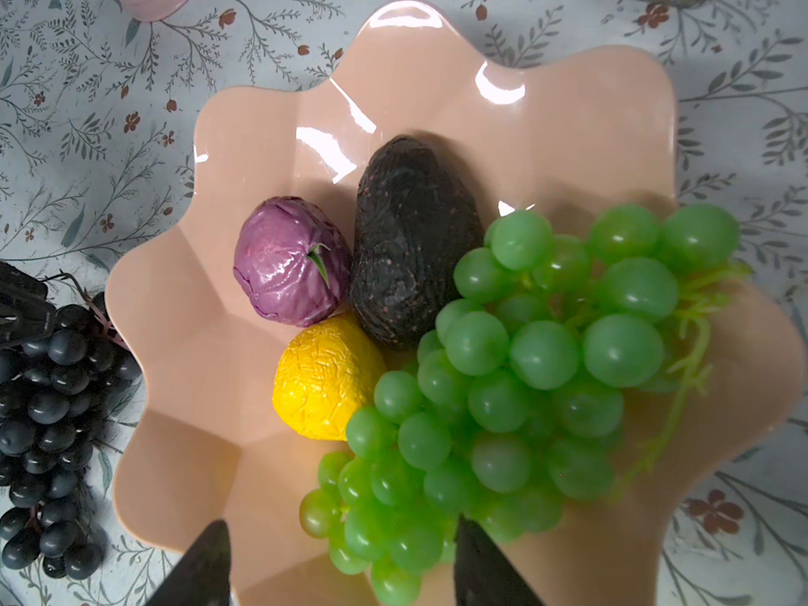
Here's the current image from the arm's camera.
Work out how far left or right the fruit bowl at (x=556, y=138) is from the claw. Answer in a sentence. In the left-right direction, the fruit bowl is displaced from the claw by 3.5 inches right.
left/right distance from the fingertips to the avocado
Answer in a sentence. The sideways correction needed to align the end effector with the avocado is 1.2 inches right.
Would the hand remain short of the avocado following a 3 inches forward move along its axis? Reply YES or NO. YES
Tell me whether the avocado is above or below the gripper axis in the wrist view, and how far. Answer in a sentence. In end-effector coordinates, the vertical delta from the gripper's pointing axis to the avocado is 1.7 inches up.
How much space is there between your fingertips and the lemon? Answer in a sentence. From the fingertips, the distance to the lemon comes to 3.1 inches.
Find the gripper-frame vertical offset from the pointing axis to the fruit bowl. Answer in a sentence. The up/down offset of the fruit bowl from the tool axis, in the gripper's frame, is 2.8 inches up.
Tell me the along-axis distance from the gripper's tips to the fruit bowl. Answer in a sentence. In the pointing direction, the distance still to close between the jaws and the fruit bowl is 4.6 inches.
